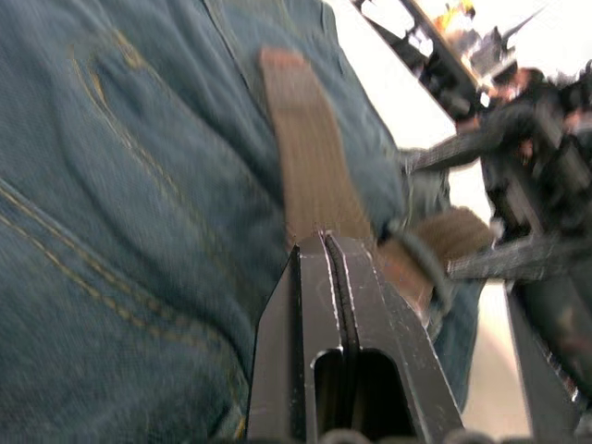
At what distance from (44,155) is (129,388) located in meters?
0.068

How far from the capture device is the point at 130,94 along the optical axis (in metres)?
0.134

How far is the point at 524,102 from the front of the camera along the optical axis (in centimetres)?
18.3

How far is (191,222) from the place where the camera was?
123mm

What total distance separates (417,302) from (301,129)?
0.097 metres

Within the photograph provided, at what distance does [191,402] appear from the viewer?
0.294ft

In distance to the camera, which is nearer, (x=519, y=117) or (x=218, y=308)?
(x=218, y=308)

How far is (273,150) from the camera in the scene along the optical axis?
173 mm

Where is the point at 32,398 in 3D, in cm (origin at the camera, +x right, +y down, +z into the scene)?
(-5.4, 3.7, 7.4)

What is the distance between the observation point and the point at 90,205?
0.104 m

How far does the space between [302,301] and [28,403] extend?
61 millimetres

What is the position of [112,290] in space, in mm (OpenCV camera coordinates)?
(-48, 18, 94)

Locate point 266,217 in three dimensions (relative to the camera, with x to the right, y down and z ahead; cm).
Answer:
(-1.1, -0.1, 14.7)

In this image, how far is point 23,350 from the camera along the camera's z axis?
0.248 feet

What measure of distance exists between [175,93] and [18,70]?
56 mm

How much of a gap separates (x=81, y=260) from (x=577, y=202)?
8.08 inches

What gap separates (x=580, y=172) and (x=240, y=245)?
16.0cm

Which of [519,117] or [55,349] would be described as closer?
[55,349]

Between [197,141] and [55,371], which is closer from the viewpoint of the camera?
[55,371]

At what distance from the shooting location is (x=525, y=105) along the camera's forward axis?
181 mm

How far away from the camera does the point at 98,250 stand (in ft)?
0.323

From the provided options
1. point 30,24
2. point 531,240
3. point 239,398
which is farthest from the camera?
point 531,240

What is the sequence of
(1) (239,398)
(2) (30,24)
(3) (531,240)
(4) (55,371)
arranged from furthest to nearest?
(3) (531,240) > (2) (30,24) > (1) (239,398) > (4) (55,371)
